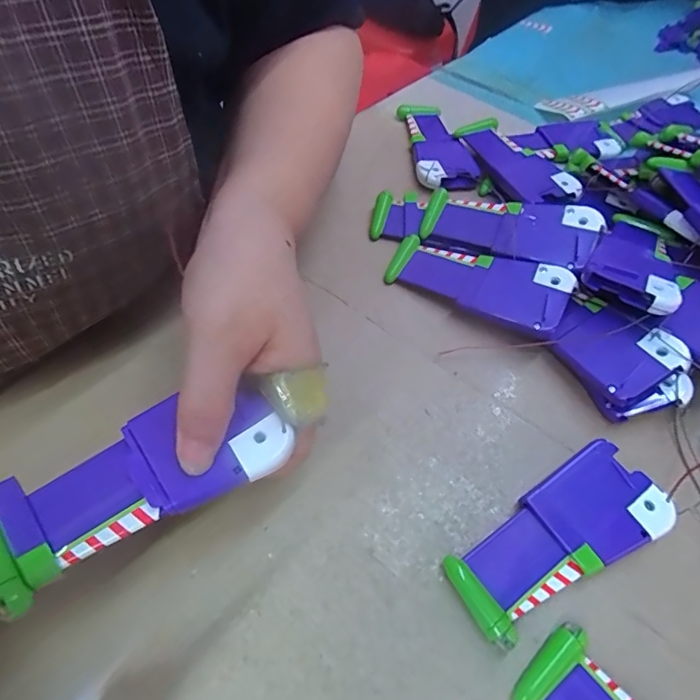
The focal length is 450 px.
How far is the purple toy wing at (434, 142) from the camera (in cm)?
40.8
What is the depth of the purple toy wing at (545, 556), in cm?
23.0
